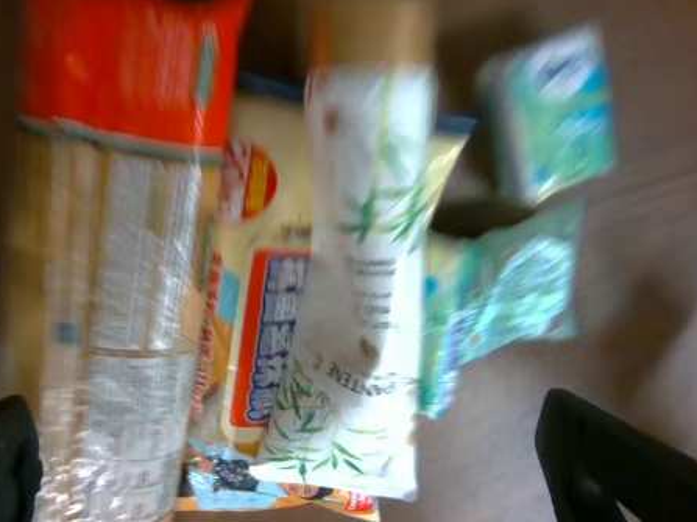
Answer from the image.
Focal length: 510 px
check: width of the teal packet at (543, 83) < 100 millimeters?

Yes.

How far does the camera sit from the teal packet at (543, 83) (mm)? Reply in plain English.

About 234 millimeters.

